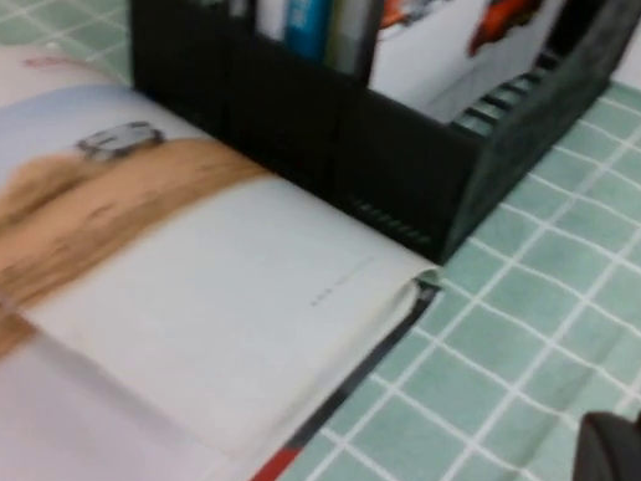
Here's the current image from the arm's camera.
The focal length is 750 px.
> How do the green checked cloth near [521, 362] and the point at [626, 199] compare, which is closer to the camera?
green checked cloth near [521, 362]
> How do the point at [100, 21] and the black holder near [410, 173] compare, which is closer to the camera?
black holder near [410, 173]
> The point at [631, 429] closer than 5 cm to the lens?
no
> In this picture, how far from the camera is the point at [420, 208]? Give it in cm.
39.1
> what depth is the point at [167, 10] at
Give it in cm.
41.8
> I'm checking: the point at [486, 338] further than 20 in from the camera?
no
